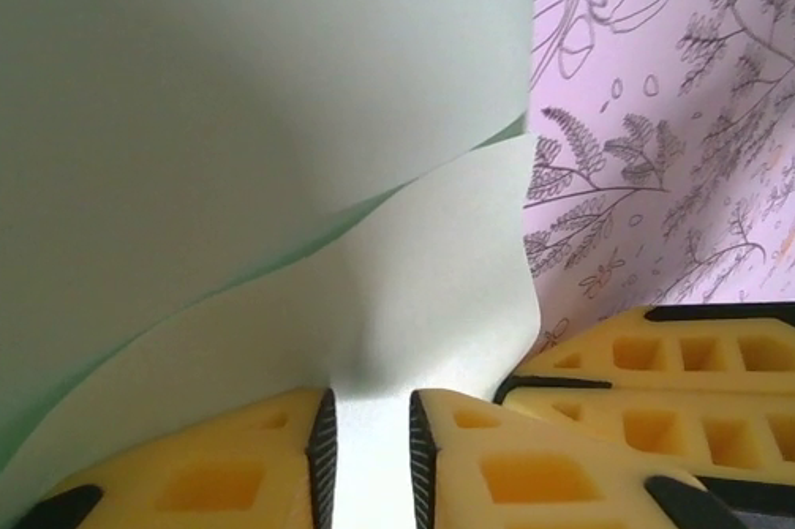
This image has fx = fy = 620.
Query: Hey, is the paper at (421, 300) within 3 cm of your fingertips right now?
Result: Yep
